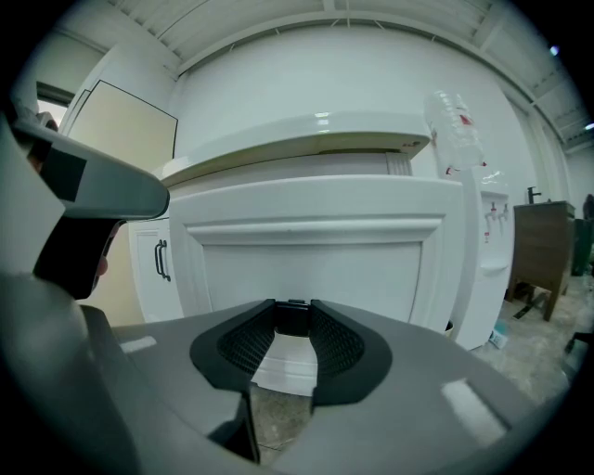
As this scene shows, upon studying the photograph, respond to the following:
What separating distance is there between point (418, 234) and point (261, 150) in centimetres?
25.7

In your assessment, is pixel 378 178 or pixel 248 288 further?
pixel 248 288

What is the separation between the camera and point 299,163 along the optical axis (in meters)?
0.245

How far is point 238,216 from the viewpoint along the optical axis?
12.1 cm

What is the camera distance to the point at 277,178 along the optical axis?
0.838 feet

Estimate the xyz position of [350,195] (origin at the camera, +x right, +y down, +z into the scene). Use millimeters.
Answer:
(42, -31, 104)

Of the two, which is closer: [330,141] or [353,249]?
[353,249]

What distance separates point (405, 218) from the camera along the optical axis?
100 mm

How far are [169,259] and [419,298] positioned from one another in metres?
0.525

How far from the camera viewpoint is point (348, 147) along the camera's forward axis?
0.216 metres

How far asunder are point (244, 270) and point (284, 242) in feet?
0.156

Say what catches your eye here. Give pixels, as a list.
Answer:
- small black handle (290, 320)

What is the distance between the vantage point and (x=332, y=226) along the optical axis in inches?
4.32

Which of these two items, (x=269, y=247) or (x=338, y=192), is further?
(x=269, y=247)

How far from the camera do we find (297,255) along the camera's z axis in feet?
0.405

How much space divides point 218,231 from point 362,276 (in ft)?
0.459

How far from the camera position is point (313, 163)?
0.790 ft

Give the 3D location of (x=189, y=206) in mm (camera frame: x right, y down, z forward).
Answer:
(-109, -29, 121)
